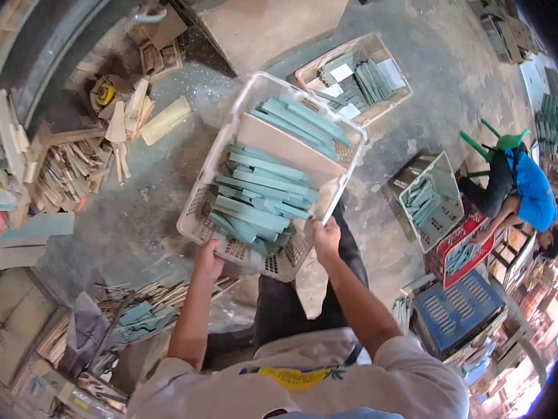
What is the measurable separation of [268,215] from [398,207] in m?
1.002

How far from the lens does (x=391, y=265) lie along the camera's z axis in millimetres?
1389

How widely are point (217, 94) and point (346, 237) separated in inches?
34.15

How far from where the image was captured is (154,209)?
1118 millimetres

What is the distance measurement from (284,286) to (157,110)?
1.023 meters

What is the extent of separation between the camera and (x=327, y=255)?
506 mm

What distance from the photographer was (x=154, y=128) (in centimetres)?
91.6

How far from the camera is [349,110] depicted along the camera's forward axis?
91.9cm

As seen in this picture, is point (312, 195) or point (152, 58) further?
point (152, 58)

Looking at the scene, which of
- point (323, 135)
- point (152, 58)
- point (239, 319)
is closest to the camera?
point (323, 135)

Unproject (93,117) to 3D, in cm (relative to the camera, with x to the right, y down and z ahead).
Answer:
(-90.4, -47.2, 69.4)

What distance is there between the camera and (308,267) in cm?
133.1

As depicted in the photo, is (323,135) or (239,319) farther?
(239,319)

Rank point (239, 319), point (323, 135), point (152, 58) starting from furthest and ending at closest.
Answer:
point (239, 319), point (152, 58), point (323, 135)

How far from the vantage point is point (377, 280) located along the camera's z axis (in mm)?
1459

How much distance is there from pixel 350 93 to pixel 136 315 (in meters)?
2.012

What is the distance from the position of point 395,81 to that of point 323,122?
638 millimetres

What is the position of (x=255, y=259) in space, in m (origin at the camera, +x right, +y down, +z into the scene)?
(-0.064, 0.138, 0.588)

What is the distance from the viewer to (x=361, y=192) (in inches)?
45.40

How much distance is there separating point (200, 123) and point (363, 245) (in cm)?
119.2

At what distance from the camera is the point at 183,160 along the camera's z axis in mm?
1034

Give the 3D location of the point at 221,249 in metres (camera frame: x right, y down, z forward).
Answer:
(-0.147, 0.102, 0.535)
